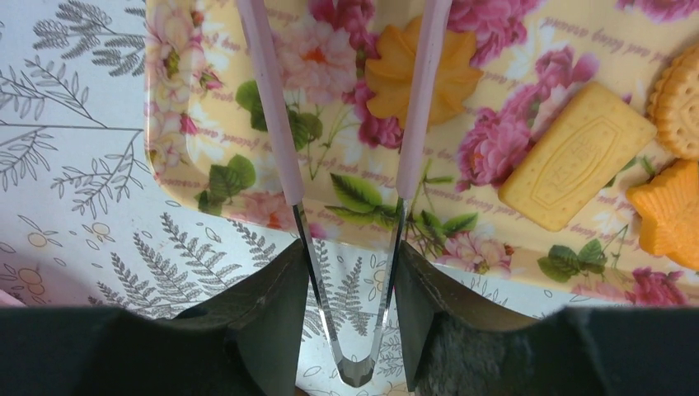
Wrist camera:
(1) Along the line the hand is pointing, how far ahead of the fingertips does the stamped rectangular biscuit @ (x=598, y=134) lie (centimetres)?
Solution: 2.6 cm
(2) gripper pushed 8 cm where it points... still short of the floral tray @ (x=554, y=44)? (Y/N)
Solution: N
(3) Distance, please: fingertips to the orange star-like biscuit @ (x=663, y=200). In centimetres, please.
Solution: 13.0 cm
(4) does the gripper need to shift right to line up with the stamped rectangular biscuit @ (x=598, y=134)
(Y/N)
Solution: Y
